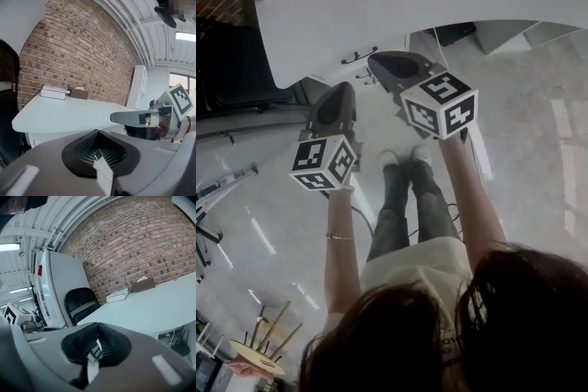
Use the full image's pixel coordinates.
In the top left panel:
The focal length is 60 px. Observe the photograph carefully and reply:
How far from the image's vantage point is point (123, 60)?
1.299 metres

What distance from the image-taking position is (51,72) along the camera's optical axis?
0.546 metres

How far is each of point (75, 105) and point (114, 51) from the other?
1.219 m

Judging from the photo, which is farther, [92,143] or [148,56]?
[148,56]

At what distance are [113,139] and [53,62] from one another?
2.563 feet

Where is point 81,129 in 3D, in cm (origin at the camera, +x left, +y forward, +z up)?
(4.8, 17.7, -9.4)

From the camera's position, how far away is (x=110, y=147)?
7.3 centimetres

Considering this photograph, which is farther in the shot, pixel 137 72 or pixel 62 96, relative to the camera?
pixel 137 72

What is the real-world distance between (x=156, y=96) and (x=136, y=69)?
1579mm

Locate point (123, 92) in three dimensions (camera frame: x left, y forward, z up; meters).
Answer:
(-0.667, 1.583, 0.133)

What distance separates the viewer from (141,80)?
1.493 m

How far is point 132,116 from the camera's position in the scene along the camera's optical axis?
0.121 meters

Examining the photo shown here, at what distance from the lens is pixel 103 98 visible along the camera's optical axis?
111.7 centimetres

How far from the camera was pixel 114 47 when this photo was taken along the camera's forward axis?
1.031 metres

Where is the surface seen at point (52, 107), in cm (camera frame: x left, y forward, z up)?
(20.7, 25.6, -4.2)

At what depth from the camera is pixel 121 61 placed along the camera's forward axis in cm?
126.1

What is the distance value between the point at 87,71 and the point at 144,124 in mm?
850

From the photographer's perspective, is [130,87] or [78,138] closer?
[78,138]

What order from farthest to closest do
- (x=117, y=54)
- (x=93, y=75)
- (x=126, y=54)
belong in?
1. (x=126, y=54)
2. (x=117, y=54)
3. (x=93, y=75)

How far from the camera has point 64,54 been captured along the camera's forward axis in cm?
57.9

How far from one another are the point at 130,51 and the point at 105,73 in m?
1.255

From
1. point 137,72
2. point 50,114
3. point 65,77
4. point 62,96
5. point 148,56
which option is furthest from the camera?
point 148,56

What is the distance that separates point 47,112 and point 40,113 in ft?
0.099
